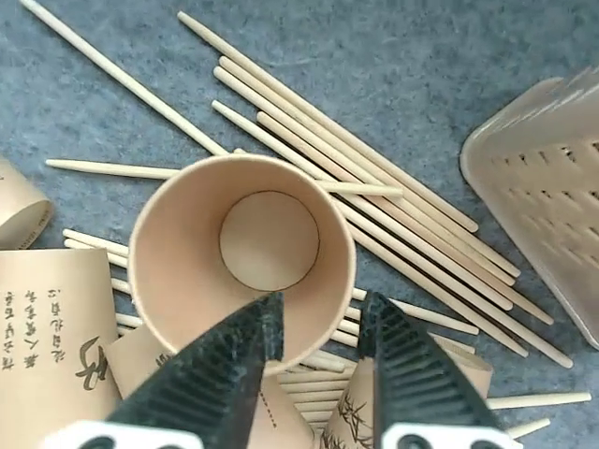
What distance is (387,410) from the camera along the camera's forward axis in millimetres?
83

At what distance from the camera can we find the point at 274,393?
19.2 cm

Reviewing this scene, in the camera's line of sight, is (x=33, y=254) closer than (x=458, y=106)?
Yes

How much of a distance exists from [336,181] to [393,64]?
0.069 m

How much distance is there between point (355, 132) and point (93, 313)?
0.157 m

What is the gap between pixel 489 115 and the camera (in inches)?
8.79

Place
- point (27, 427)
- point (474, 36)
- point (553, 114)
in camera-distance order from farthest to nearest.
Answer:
point (474, 36) → point (27, 427) → point (553, 114)

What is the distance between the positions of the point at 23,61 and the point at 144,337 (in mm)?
170

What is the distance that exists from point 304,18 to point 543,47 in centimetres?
12.5

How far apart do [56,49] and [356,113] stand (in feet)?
0.546

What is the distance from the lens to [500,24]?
0.720 ft

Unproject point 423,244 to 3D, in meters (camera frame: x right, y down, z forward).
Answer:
(0.060, 0.011, 0.226)

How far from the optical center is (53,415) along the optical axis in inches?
6.88

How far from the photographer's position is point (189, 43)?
227 millimetres

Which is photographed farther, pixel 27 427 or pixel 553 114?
pixel 27 427

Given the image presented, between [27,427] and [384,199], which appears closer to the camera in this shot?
[27,427]

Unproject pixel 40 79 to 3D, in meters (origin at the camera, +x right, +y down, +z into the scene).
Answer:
(-0.148, -0.079, 0.231)

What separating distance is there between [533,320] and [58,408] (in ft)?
0.770

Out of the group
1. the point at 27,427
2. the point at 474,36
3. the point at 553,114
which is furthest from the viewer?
the point at 474,36

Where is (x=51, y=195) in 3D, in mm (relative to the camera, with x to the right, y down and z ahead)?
(-143, -16, 235)

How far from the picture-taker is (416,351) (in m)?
0.101

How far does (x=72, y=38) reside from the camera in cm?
22.3

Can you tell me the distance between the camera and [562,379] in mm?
233
